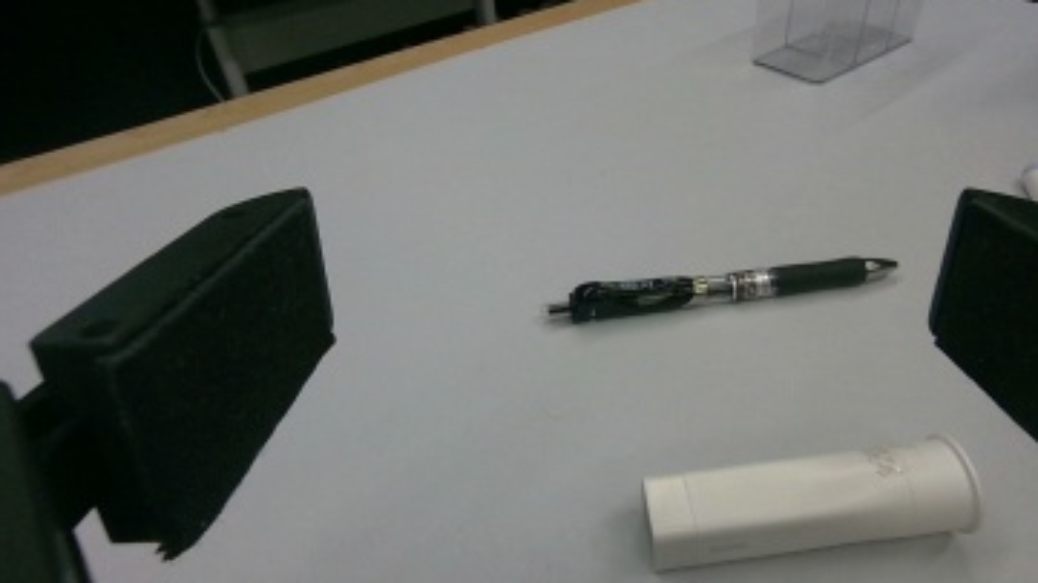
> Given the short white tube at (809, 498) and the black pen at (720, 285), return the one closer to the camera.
The short white tube
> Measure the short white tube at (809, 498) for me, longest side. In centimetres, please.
8.9 cm
